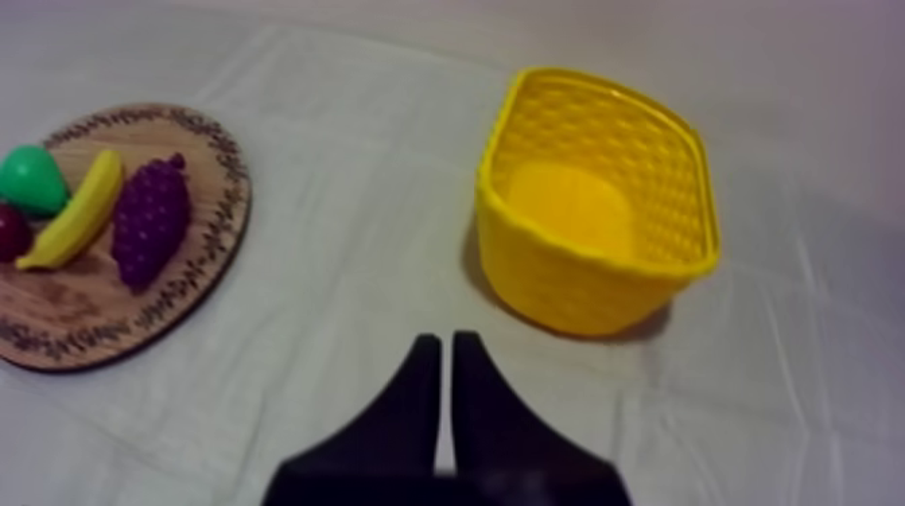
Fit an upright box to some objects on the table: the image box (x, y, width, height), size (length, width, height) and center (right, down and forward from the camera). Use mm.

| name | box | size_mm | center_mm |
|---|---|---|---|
| yellow plastic basket | [477, 69, 243, 267] | [224, 181, 108] | [114, -45, 420] |

